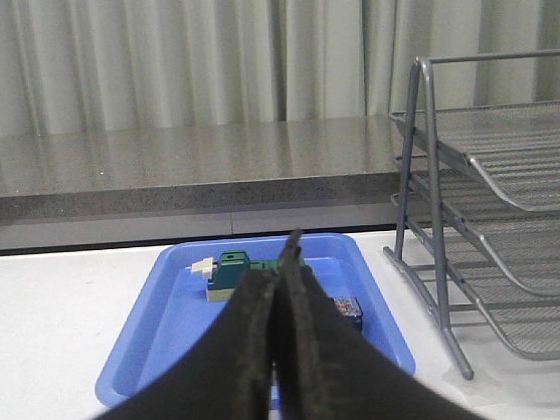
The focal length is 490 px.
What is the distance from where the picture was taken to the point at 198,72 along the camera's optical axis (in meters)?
1.250

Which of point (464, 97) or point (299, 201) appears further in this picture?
point (464, 97)

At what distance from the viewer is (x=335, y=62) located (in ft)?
4.078

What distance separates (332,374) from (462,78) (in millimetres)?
1333

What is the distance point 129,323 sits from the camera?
1.642 feet

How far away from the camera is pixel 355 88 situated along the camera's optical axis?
127.0cm

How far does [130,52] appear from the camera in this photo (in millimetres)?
1253

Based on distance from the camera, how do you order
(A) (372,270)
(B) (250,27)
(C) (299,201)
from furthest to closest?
1. (B) (250,27)
2. (C) (299,201)
3. (A) (372,270)

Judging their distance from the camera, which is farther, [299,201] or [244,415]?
[299,201]

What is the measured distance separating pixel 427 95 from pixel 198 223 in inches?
16.73

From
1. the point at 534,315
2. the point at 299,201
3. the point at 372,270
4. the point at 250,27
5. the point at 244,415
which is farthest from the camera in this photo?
the point at 250,27

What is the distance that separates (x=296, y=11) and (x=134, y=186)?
2.261 feet

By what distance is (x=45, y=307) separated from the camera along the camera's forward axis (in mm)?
606

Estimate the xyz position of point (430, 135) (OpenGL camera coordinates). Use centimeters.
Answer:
(14.2, 7.1, -46.4)

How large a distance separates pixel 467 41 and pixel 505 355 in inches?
38.61

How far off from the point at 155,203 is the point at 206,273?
0.217m

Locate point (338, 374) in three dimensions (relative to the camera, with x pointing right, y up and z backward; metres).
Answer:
(0.009, -0.024, -0.074)

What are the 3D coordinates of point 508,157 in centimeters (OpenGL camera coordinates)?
(24.0, 5.6, -52.3)

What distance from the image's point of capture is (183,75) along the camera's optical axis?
1.251 m

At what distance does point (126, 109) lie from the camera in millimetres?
1288

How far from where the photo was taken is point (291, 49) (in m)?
1.218

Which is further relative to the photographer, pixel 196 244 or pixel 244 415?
pixel 196 244

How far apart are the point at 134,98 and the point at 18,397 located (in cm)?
96.8
